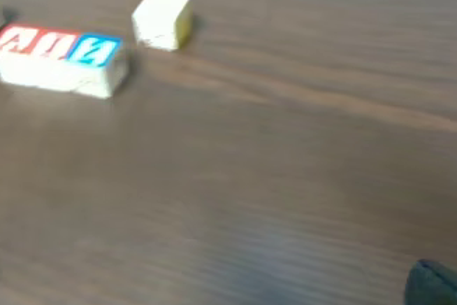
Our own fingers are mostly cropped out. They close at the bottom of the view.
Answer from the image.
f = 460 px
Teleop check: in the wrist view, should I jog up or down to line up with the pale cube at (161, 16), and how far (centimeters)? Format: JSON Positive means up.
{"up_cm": 1.0}
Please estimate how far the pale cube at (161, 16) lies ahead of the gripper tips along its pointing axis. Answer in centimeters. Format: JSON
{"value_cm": 26.3}
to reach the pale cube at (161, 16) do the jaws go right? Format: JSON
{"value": false}
